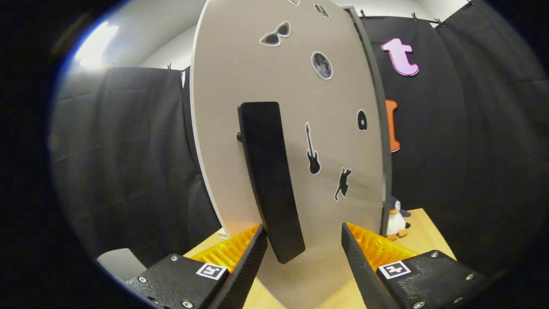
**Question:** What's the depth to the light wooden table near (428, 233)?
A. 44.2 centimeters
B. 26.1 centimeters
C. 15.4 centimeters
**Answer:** A.

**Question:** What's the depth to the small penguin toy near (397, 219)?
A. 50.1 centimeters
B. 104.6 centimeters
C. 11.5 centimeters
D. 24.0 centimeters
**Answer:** A.

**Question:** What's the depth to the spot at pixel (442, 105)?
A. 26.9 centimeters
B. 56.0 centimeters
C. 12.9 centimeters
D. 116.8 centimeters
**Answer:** B.

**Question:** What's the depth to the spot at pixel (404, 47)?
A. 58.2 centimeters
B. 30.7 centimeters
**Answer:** A.

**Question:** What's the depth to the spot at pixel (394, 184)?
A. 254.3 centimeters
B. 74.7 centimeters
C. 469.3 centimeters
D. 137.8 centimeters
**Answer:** B.

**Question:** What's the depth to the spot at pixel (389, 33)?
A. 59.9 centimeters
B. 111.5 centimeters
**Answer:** A.

